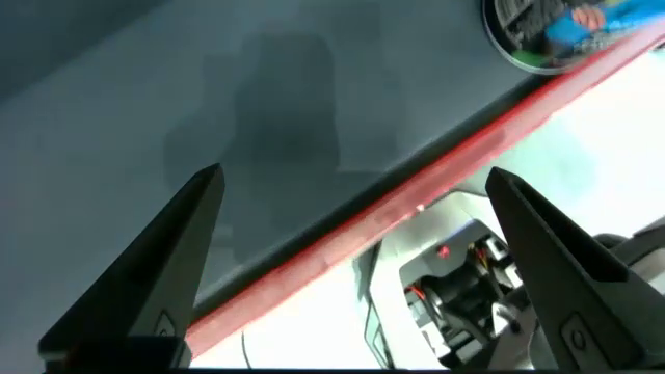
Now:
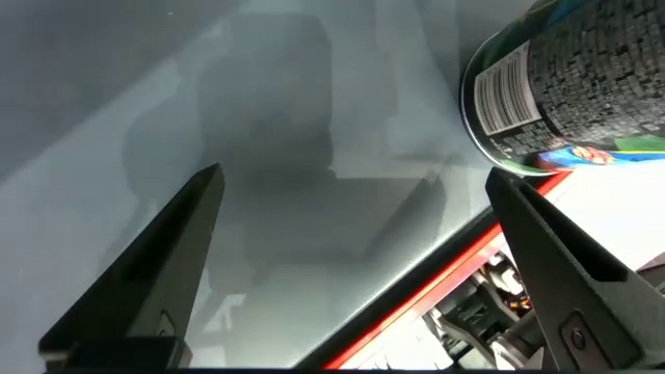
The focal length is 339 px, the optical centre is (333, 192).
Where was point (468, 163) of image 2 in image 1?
[488, 60]
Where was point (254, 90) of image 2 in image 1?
out of view
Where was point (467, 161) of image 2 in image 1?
[488, 58]
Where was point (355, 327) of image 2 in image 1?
[385, 186]
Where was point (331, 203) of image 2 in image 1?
[372, 82]
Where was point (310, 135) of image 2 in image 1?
[358, 26]
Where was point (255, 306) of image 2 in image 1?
[302, 160]
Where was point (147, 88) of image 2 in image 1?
out of view
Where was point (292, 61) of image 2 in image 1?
out of view
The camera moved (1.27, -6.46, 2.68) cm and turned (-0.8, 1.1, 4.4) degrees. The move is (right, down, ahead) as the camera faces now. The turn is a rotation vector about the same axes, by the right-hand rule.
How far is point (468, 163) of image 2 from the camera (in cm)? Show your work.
Match in image 1: (488, 60)
Lens distortion: small
Corrected for the turn = (488, 60) rotated by (0.8, -1.1, -4.4) degrees = (470, 44)
Disparity in y = 44 - 163 = -119 px
Pixels from centre = 44 - 192 = -148 px
Depth = (focal length * move down - pixels from centre * move ahead) / disparity = (339 * (-6.46) - (-148) * 2.68) / (-119) = (-2189.94 - (-396.64)) / (-119) = -1793.3 / (-119) = 15.1 cm
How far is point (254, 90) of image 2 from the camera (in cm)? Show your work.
Match in image 1: out of view, so can't triangulate
Estimated depth: about 14.6 cm
